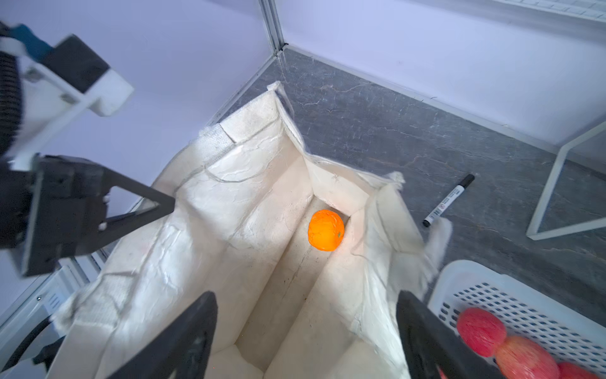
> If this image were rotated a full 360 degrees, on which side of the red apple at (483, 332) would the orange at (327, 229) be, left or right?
left
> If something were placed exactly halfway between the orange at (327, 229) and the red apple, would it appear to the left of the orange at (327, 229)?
no
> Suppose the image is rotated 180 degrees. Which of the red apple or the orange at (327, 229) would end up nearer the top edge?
the red apple
